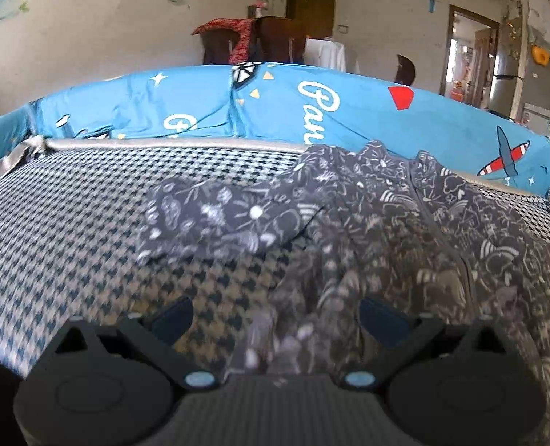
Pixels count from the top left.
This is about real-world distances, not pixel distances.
the spot at pixel (412,283) distance from the spot at pixel (201,430):
216 millimeters
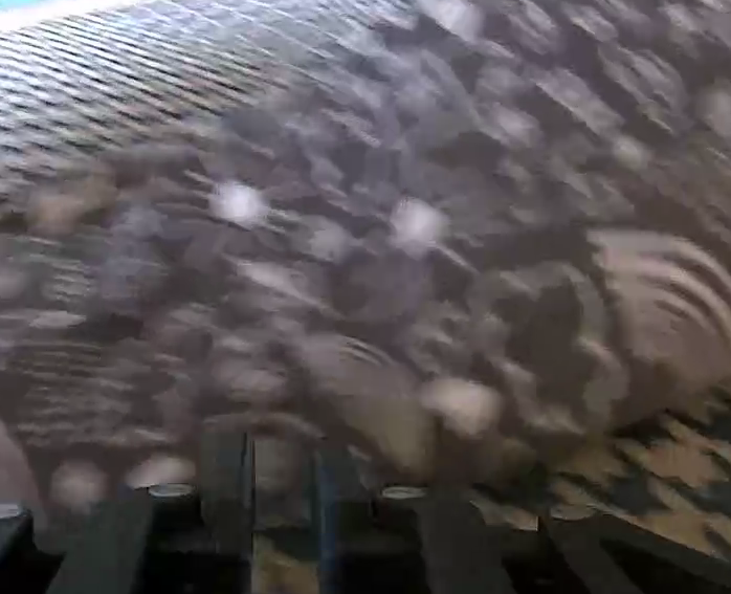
the spot at pixel (605,464) distance from the spot at pixel (128,4):
493 millimeters
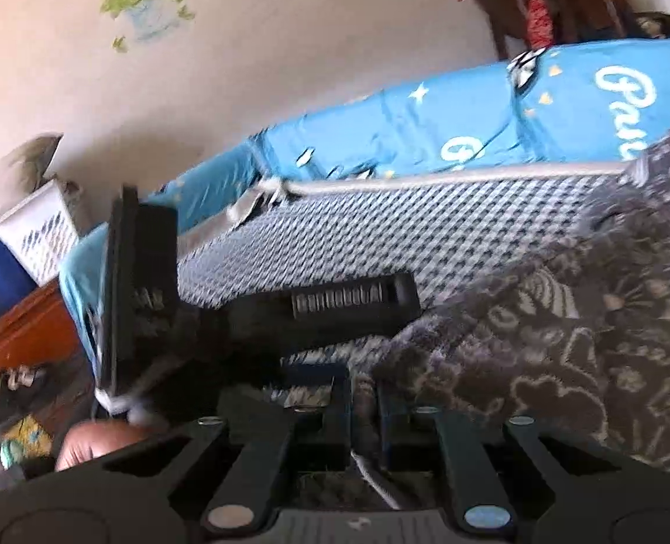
the spot at pixel (568,214) distance from the spot at pixel (381,37):
1488 millimeters
